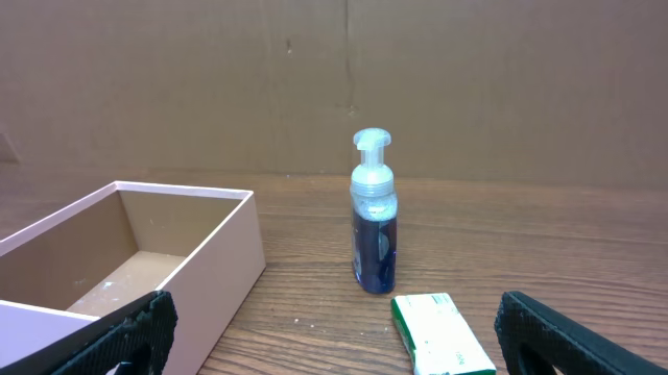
I want to know the distance between the gripper fingertips and the green-and-white carton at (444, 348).
Answer:
around 8.2 inches
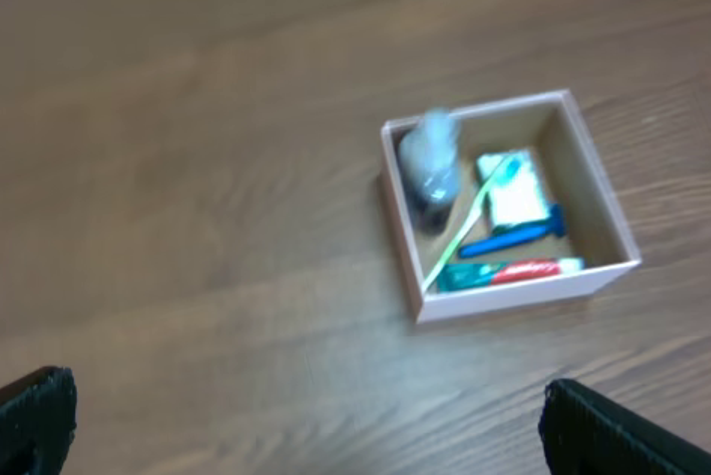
I want to know the distance between the gripper fingertips and the red-and-green toothpaste tube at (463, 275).
Answer:
around 16.7 inches
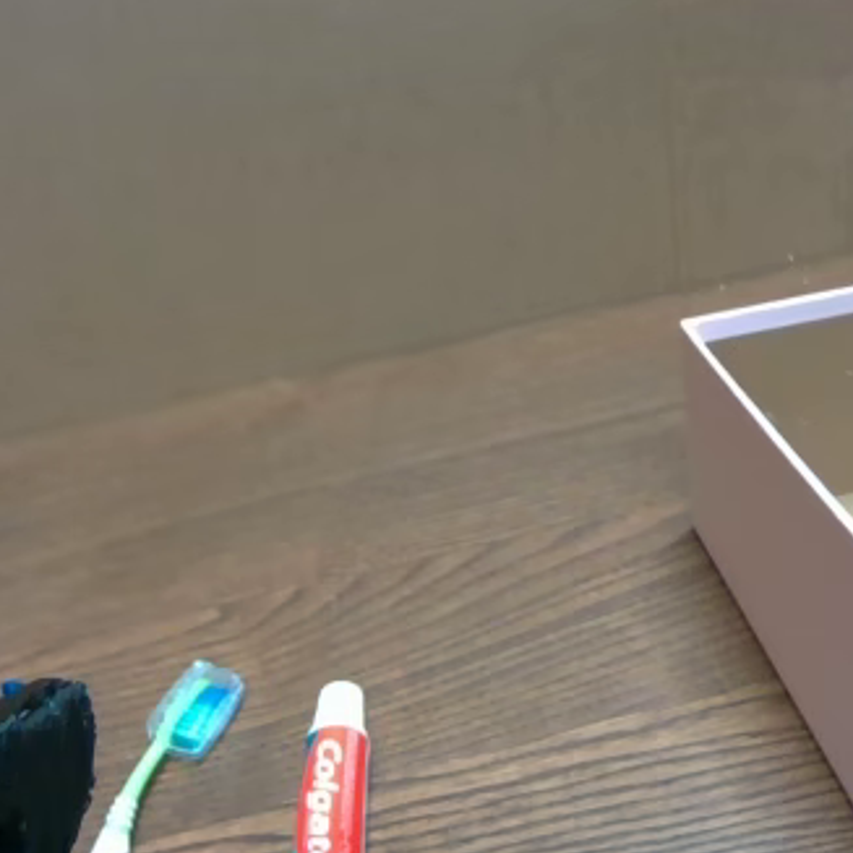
I want to know the distance between the gripper fingertips and the red-and-green toothpaste tube.
Answer:
around 7.7 inches
